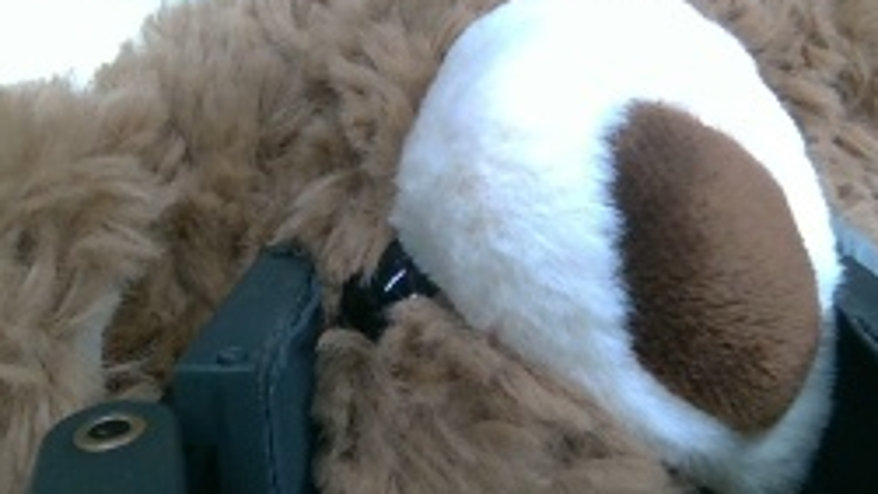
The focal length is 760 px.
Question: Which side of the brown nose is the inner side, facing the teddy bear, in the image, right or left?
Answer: left

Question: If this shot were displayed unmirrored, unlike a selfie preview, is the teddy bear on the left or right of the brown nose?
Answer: left

